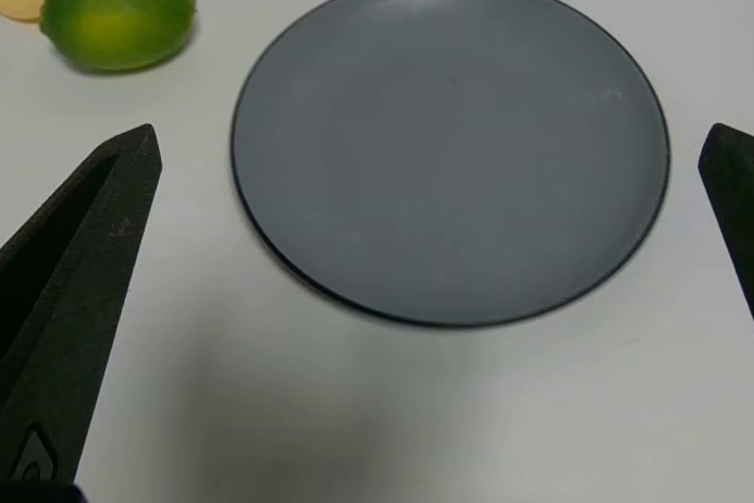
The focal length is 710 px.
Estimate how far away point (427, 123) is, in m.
0.39
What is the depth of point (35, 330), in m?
0.08
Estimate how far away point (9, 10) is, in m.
0.45
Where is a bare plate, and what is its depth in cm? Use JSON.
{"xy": [450, 147], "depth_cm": 37.9}
